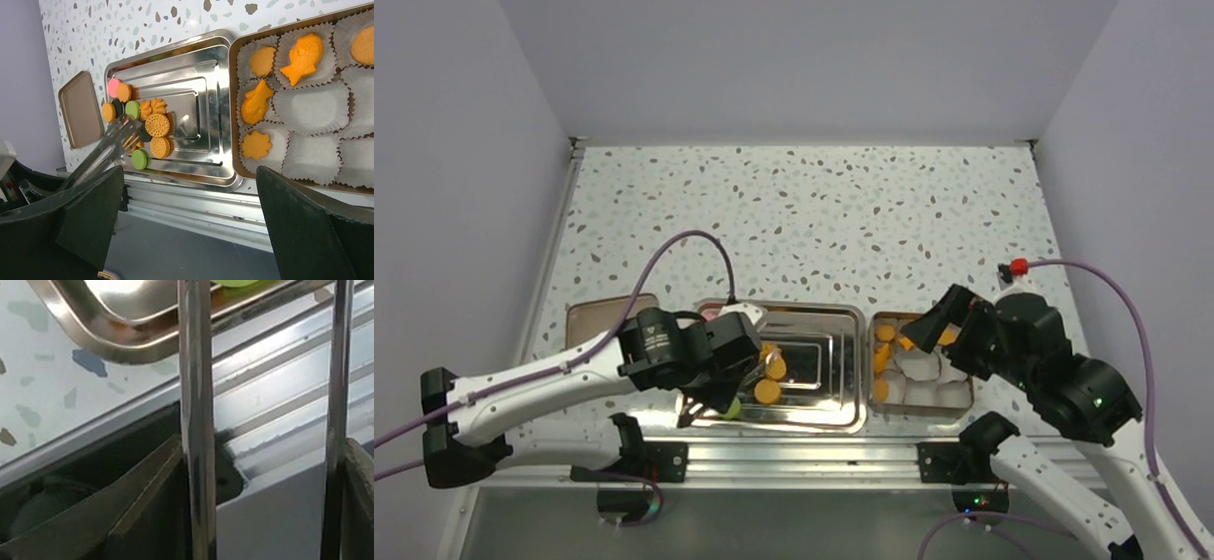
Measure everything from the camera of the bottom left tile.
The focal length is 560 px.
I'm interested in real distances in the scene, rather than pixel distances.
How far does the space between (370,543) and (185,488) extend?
5.1 cm

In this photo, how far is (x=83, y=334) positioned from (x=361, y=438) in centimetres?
16.5

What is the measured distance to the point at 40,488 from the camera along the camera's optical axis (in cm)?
33.8

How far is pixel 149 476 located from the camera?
115 mm

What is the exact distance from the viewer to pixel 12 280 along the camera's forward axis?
0.291 metres

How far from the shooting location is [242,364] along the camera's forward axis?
302mm

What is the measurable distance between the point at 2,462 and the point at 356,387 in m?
0.214

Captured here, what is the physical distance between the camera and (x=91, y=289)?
0.947 ft

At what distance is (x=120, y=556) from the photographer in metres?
0.083

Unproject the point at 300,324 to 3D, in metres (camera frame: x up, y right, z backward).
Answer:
(0.050, 0.060, -0.285)

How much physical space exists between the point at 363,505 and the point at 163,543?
0.038 metres

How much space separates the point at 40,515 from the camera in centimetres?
31.7

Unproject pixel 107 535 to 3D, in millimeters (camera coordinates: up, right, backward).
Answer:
(-17, -11, -88)

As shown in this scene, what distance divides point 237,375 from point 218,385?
0.013 metres

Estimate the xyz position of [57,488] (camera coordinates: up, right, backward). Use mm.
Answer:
(-37, -70, -334)

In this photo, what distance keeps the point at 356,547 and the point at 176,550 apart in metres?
0.040

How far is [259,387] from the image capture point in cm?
30.8

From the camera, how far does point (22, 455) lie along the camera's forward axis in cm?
35.5
